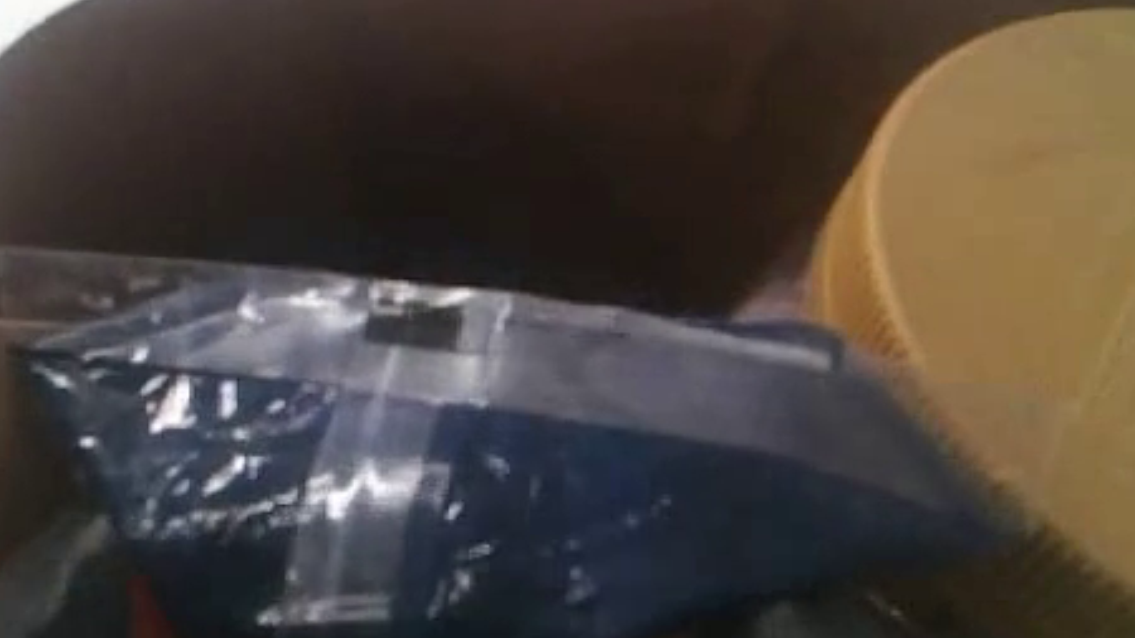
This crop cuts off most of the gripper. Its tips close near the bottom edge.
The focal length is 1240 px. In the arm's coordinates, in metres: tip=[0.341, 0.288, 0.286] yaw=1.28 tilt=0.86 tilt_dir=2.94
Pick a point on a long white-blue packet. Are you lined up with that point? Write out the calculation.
Long white-blue packet: at (435, 465)
Where the gripper would land if lowered straight down: (422, 632)
Offset right in the image: about 0.002 m
Offset up in the image: about 0.009 m
Image right, in the arm's axes = (cos(yaw), sin(yaw)) = (cos(1.28), sin(1.28)) = (0.287, 0.958)
Image up, in the arm's axes = (-sin(yaw), cos(yaw)) = (-0.958, 0.287)
Move = offset right * image right + offset up * image up = 0.002 * (0.287, 0.958) + 0.009 * (-0.958, 0.287) = (-0.008, 0.004) m
New position = tip + move = (0.341, 0.288) + (-0.008, 0.004) = (0.333, 0.292) m
Distance to move = sqrt((-0.008)^2 + 0.004^2) = 0.009 m
Lined up (within 0.02 m)? 0.009 < 0.02, so yes
